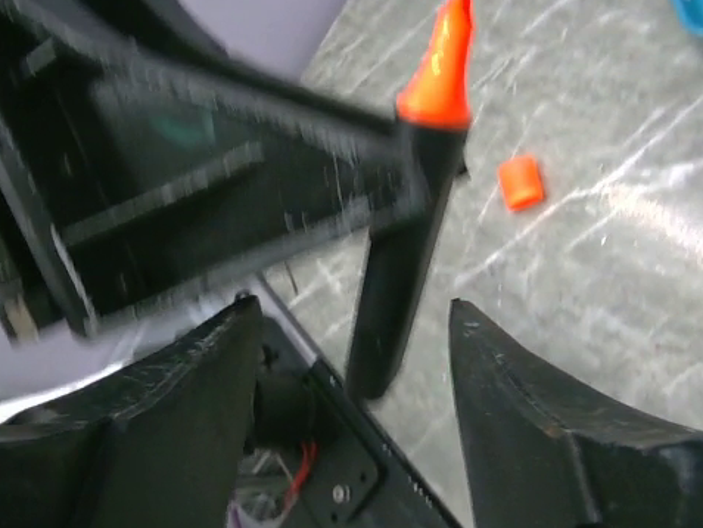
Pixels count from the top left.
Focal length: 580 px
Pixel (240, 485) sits 497 millimeters from the camera.
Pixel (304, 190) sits 124 millimeters from the camera.
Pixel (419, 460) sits 414 millimeters from the camera.
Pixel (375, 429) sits 441 millimeters from the camera.
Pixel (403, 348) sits 141 millimeters from the camera.
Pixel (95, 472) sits 67 millimeters from the camera.
